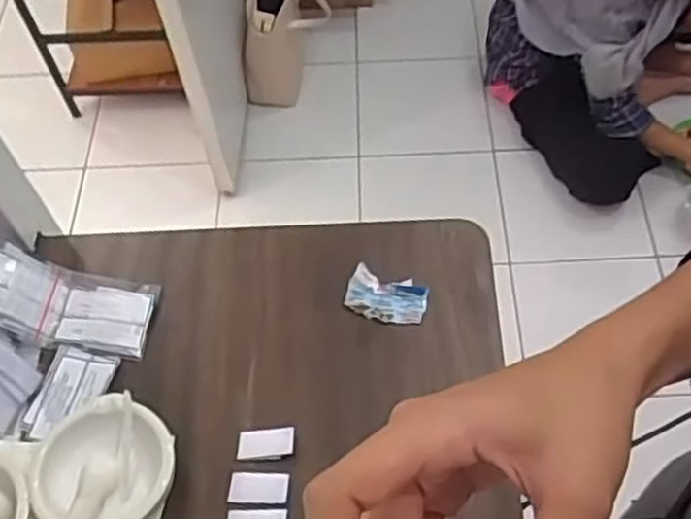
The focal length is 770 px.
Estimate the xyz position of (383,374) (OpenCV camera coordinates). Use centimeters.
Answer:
(3.4, 9.8, 65.3)

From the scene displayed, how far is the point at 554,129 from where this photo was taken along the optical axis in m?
1.640

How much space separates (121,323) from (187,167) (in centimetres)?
112.4

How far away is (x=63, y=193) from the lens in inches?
72.36

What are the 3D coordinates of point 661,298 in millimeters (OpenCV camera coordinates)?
(131, 16, 309)

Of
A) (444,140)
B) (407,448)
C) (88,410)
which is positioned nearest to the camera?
(407,448)

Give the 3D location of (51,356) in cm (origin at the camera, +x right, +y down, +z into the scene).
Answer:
(-24.1, 8.0, 66.4)

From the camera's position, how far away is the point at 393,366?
0.655 metres

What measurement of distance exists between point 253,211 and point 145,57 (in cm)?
40.8

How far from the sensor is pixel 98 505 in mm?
551

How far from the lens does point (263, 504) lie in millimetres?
588

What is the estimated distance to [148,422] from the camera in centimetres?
59.0

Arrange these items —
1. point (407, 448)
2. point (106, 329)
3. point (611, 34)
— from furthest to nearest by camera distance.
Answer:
point (611, 34), point (106, 329), point (407, 448)

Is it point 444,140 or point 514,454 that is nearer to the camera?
point 514,454

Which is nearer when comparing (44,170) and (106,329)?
(106,329)

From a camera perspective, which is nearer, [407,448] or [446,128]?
[407,448]

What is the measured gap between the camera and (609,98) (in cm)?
150.8

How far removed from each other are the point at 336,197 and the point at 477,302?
1.139 metres

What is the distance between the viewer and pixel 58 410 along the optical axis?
645mm

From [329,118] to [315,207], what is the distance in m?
0.216

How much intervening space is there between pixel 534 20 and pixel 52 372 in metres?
1.202

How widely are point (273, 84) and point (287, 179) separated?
0.826ft

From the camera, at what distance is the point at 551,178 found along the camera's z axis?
1701mm
